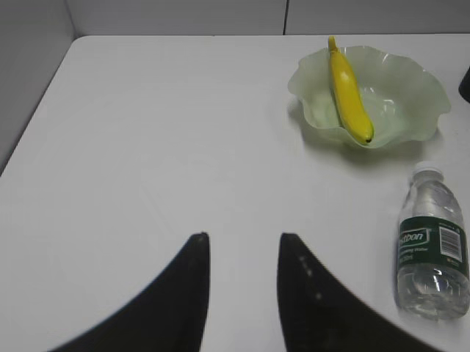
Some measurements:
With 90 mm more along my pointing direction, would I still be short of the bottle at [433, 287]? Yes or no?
yes

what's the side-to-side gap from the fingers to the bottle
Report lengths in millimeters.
166 mm to the right

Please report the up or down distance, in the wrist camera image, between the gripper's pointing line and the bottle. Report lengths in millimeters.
136 mm down

